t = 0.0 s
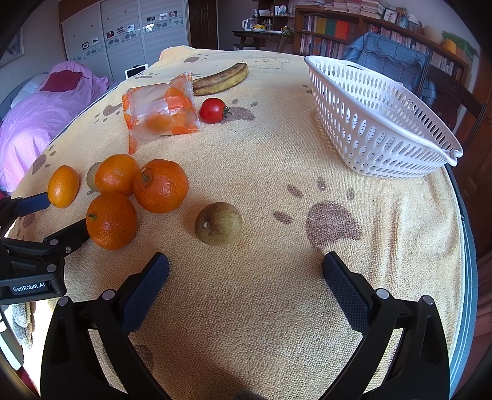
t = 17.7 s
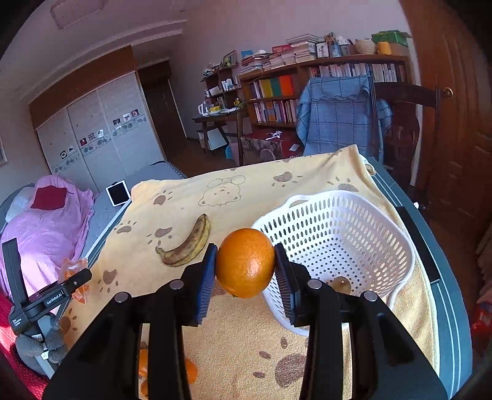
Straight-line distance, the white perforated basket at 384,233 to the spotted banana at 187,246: two hundred eighty-six millimetres.
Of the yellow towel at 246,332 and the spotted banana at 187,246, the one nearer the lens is the yellow towel.
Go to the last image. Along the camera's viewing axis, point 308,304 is seventy millimetres out.
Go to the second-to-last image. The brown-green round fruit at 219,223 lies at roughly one hundred four millimetres from the camera.
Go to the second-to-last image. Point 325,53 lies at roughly one thousand one hundred eighty-eight millimetres from the camera.
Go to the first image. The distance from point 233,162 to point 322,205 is eighty-one millimetres.
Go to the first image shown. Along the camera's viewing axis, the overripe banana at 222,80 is two hundred twenty-four millimetres out.
